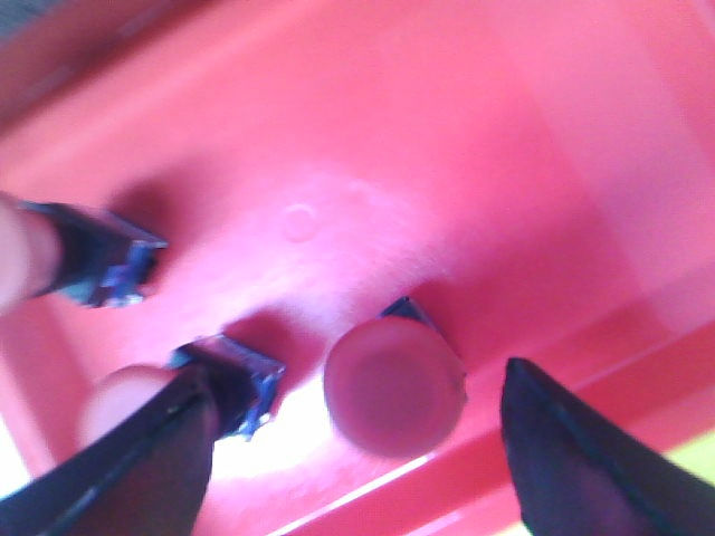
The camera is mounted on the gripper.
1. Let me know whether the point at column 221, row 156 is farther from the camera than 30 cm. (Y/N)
N
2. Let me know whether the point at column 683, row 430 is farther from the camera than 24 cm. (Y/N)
N
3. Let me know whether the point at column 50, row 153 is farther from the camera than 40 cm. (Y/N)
N
